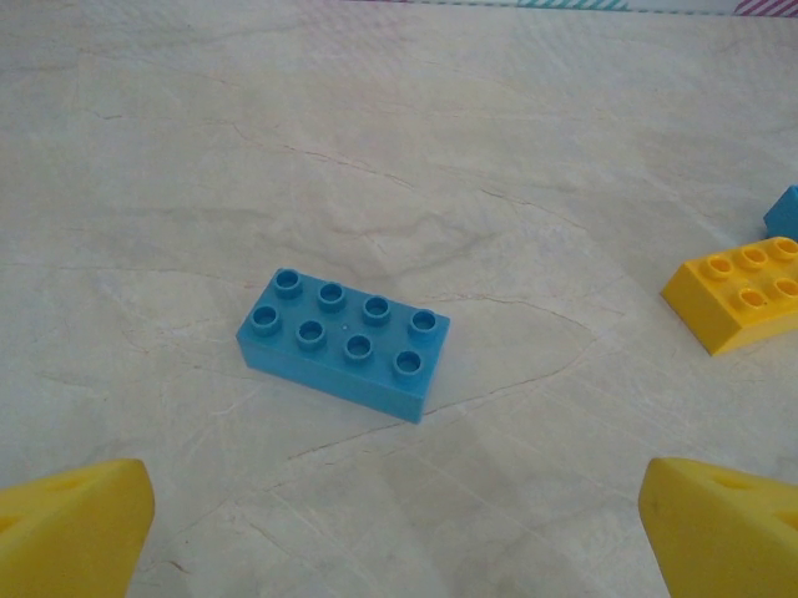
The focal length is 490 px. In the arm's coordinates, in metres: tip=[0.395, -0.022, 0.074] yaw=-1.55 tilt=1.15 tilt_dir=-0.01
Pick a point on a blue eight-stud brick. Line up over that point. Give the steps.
Blue eight-stud brick: pixel (344, 343)
Going straight down, the gripper lands at: (384, 556)
Offset right in the picture ~ -0.013 m
Offset up in the picture ~ 0.055 m
Picture right, in the arm's axes = (cos(yaw), sin(yaw)) = (cos(-1.55), sin(-1.55)) = (0.021, -1.000)
Picture up, in the arm's axes = (-sin(yaw), cos(yaw)) = (1.000, 0.021)
Move = offset right * picture right + offset up * picture up = -0.013 * (0.021, -1.000) + 0.055 * (1.000, 0.021) = (0.055, 0.014) m
Target = tip + move = (0.395, -0.022) + (0.055, 0.014) = (0.450, -0.008) m
Length of the move = sqrt(0.055**2 + 0.014**2) = 0.057 m
Lined up before the move (within 0.02 m)? 0.057 >= 0.02, so no
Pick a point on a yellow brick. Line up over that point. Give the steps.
Yellow brick: pixel (742, 293)
Going straight down, the gripper lands at: (384, 556)
Offset right in the picture ~ 0.124 m
Offset up in the picture ~ 0.077 m
Picture right, in the arm's axes = (cos(yaw), sin(yaw)) = (cos(-1.55), sin(-1.55)) = (0.021, -1.000)
Picture up, in the arm's axes = (-sin(yaw), cos(yaw)) = (1.000, 0.021)
Move = offset right * picture right + offset up * picture up = 0.124 * (0.021, -1.000) + 0.077 * (1.000, 0.021) = (0.080, -0.122) m
Target = tip + move = (0.395, -0.022) + (0.080, -0.122) = (0.475, -0.144) m
Length of the move = sqrt(0.080**2 + (-0.122)**2) = 0.146 m
Lined up before the move (within 0.02 m)? 0.146 >= 0.02, so no
